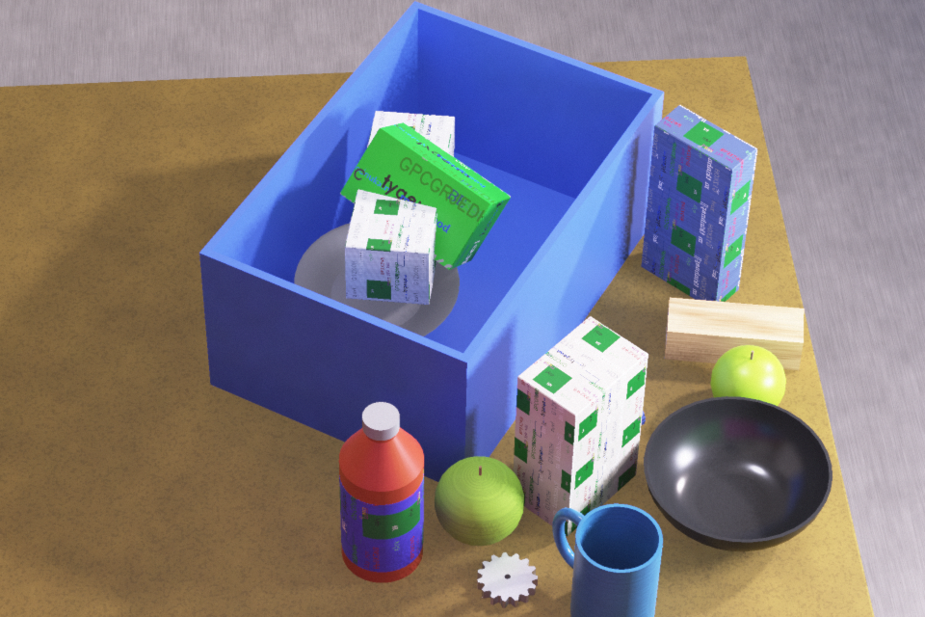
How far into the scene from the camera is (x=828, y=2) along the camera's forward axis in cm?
369.6

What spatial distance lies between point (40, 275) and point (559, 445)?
56.9cm

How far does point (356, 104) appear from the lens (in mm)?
2409

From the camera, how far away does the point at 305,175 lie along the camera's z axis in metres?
2.36

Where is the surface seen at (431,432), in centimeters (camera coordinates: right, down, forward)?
(-2.7, 10.6, 224.1)

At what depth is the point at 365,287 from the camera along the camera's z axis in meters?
2.29

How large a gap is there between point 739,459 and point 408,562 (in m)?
0.32

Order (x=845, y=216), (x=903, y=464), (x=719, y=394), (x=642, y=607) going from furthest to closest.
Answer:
(x=845, y=216) → (x=903, y=464) → (x=719, y=394) → (x=642, y=607)

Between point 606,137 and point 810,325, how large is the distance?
0.89 metres

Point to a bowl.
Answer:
(737, 472)

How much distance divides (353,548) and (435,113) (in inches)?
20.92

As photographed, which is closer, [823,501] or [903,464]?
[823,501]

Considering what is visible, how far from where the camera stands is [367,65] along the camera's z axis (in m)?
2.40

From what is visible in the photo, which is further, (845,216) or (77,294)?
(845,216)

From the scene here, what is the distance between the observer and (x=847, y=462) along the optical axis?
3.12m

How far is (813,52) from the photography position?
11.883 feet

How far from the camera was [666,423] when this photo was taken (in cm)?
226.9

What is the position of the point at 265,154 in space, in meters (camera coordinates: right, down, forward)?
(-0.194, -0.151, 2.565)
